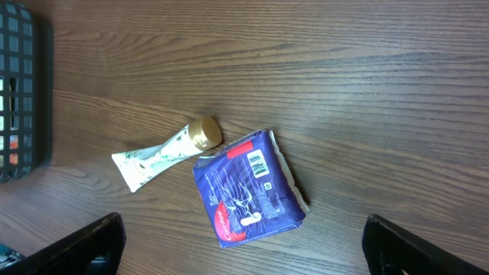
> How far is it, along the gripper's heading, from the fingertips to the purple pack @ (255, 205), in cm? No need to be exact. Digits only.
18
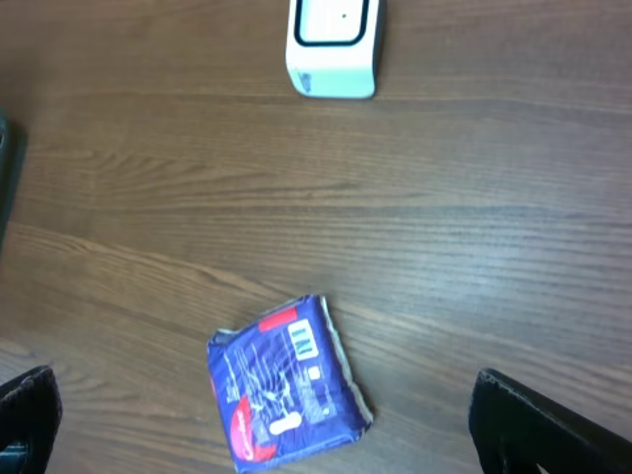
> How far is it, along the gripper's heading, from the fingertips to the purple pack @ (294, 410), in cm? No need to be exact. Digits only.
20
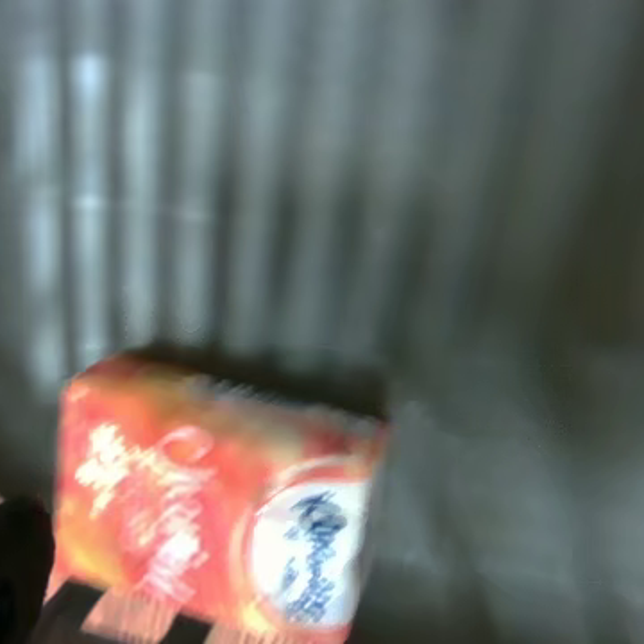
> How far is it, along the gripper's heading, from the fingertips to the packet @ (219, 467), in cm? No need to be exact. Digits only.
3
